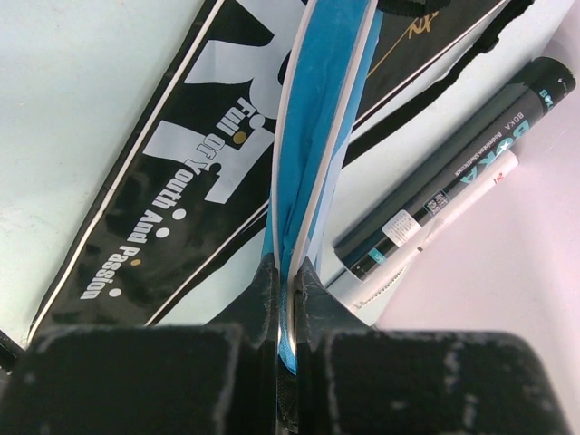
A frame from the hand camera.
How far into the scene is the spot at column 362, row 191, counting from the camera? Measure in metres. Tell me briefly.
Close to 0.485m.
What depth does the camera see the spot at column 357, row 216 at? Measure in metres. Tell me briefly.
0.528m or so.
Tell me if the spot at column 419, row 34 is nearer to the camera than 0.1m.
No
the spot at column 77, row 304 vs the spot at column 39, row 44, which is further away
Tell me briefly.
The spot at column 77, row 304 is deeper.
